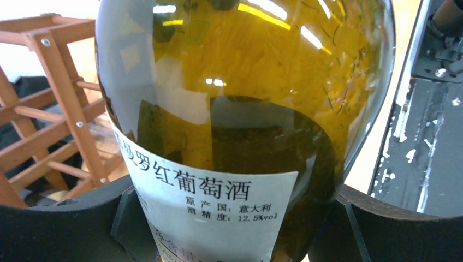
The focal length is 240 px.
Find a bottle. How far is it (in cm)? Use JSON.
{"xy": [245, 81], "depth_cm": 5.1}
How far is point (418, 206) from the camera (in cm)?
34.0
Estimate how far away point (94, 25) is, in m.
0.311
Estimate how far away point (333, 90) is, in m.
0.055
